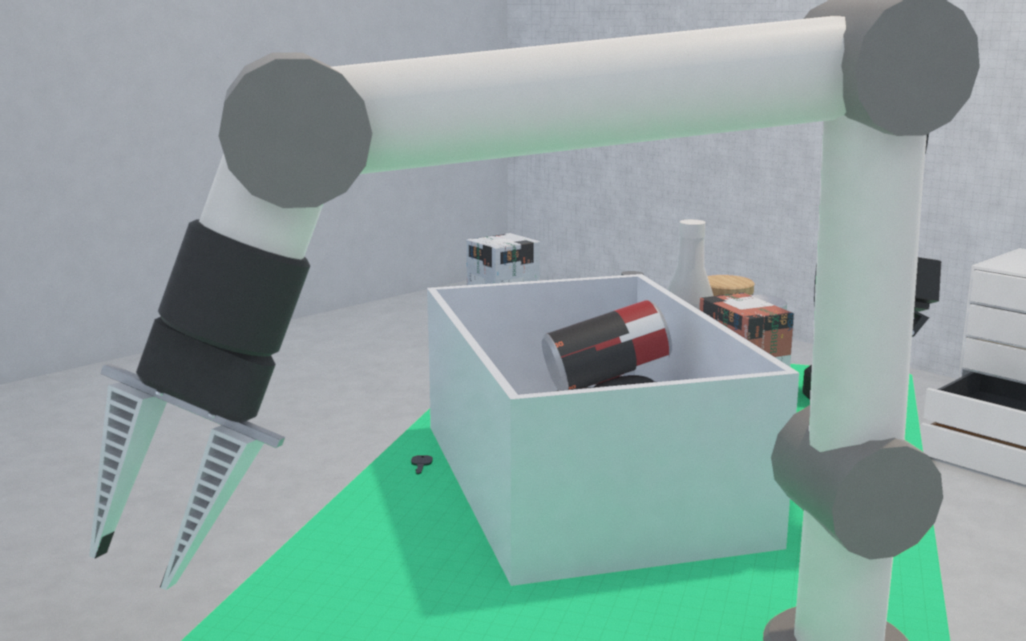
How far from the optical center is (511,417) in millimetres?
897

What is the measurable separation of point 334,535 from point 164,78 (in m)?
2.914

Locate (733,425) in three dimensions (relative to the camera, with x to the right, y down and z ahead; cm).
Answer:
(19.2, 9.1, 95.3)

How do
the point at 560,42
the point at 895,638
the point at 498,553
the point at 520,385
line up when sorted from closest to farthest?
the point at 895,638 → the point at 498,553 → the point at 520,385 → the point at 560,42

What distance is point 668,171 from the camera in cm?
411.7

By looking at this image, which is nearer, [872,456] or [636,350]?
[872,456]

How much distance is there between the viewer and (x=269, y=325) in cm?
62.3

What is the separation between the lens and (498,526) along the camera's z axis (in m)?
0.972

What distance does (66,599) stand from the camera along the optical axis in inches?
85.53

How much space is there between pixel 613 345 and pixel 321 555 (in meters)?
0.352

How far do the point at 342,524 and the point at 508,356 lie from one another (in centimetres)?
32.1

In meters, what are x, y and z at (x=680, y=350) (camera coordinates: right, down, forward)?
(0.182, 0.033, 1.190)

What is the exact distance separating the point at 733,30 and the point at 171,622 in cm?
180.5

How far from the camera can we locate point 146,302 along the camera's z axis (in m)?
3.699

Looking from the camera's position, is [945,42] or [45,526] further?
[45,526]

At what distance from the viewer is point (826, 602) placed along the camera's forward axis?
0.761 metres

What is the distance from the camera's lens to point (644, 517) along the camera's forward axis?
3.132 ft

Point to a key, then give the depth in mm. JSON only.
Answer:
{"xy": [421, 462], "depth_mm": 1185}
